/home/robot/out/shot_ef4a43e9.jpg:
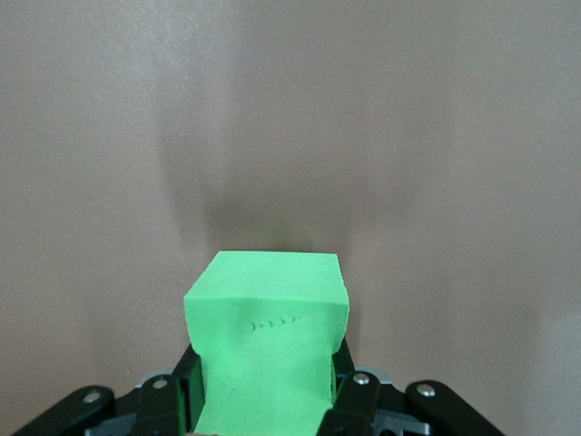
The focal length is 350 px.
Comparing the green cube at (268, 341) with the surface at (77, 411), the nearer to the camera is the surface at (77, 411).
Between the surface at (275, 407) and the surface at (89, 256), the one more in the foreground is the surface at (275, 407).
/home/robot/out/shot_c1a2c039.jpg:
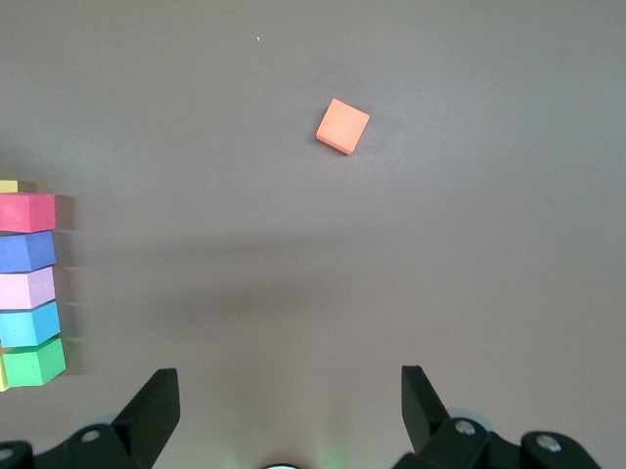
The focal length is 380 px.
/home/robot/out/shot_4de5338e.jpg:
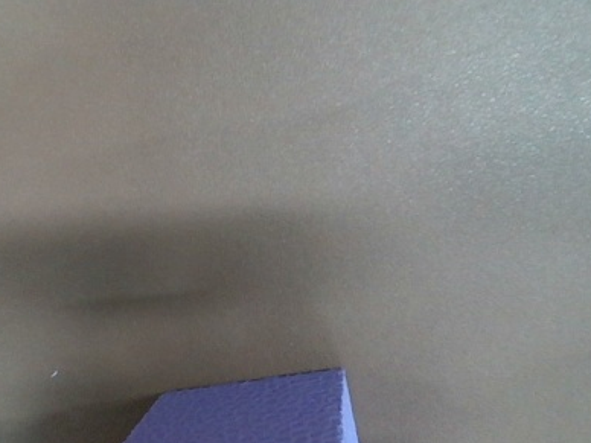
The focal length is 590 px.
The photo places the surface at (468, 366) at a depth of 18 cm.
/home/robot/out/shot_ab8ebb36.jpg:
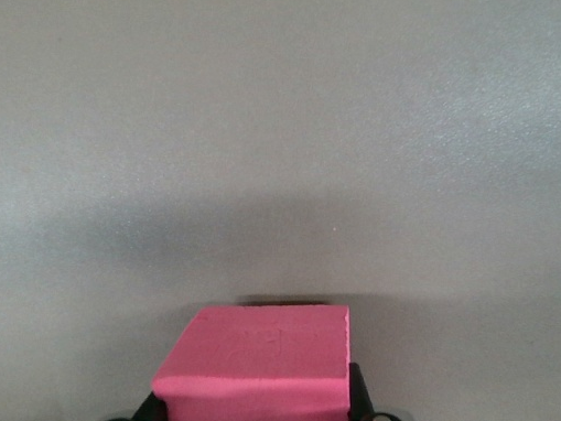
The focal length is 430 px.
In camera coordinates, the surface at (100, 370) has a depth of 21 cm.
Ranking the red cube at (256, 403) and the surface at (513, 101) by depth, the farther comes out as the surface at (513, 101).
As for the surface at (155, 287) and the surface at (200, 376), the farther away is the surface at (155, 287).
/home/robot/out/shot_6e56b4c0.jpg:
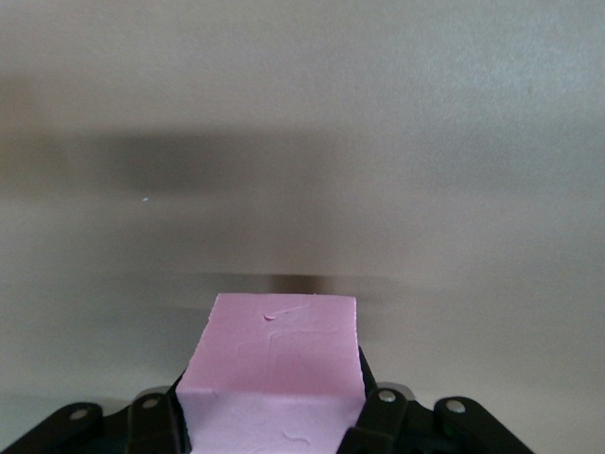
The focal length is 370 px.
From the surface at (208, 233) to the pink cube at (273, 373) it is 10 cm.
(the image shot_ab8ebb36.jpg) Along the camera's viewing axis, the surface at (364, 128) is 18 cm out.
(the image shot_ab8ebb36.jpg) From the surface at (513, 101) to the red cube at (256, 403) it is 15 cm.
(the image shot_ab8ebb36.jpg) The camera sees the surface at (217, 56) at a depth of 19 cm.
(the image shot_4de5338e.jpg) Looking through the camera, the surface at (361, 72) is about 18 cm away.
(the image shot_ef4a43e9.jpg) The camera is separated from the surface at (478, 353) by 22 cm.
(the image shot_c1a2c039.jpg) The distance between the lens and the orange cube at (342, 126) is 57 cm.
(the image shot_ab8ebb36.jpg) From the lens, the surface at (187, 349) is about 14 cm away.
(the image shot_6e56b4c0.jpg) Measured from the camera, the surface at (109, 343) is 23 cm away.
